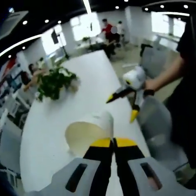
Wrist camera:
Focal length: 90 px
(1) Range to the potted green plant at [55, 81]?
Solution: 647 mm
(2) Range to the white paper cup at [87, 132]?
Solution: 105 mm
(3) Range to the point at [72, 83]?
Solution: 779 mm
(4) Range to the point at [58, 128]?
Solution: 594 mm
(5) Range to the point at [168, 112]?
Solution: 303 mm
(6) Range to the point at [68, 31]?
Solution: 3755 mm
